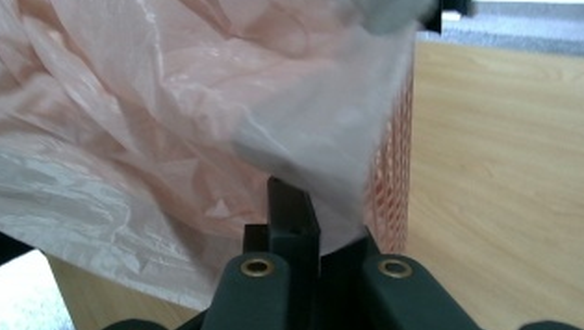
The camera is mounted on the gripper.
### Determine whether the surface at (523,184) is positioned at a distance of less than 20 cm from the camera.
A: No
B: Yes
A: No

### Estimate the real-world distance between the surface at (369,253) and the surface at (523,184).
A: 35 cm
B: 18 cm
A: 35 cm

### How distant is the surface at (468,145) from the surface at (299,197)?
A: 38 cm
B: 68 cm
A: 38 cm

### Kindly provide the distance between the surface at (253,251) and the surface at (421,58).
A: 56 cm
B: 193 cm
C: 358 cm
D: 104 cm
A: 56 cm

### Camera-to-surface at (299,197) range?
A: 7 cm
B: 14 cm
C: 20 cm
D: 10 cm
D: 10 cm

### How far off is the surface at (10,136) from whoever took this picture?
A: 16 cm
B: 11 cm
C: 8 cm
A: 16 cm

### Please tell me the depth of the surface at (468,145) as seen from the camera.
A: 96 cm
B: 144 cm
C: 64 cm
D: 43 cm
D: 43 cm

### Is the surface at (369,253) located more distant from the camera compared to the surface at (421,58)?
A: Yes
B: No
B: No

